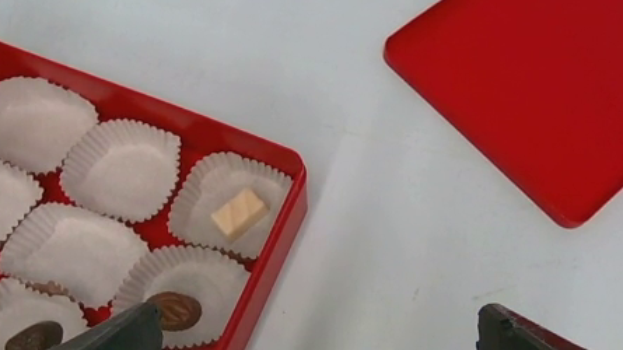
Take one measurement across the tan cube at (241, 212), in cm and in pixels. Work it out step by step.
Real size: about 3.3 cm
Opposite edges: (220, 230), (259, 198)
Apparent size = sqrt((259 - 220)^2 + (230 - 198)^2) = 50 px
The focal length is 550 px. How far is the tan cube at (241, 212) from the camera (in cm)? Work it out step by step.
Distance from the camera = focal length * real size / apparent size = 550 * 3.3 / 50 = 36.3 cm
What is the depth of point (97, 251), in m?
0.360
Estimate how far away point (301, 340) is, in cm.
35.4
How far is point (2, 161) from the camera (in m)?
0.357
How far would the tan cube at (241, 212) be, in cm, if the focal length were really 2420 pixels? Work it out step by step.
Distance from the camera = focal length * real size / apparent size = 2420 * 3.3 / 50 = 159.7 cm
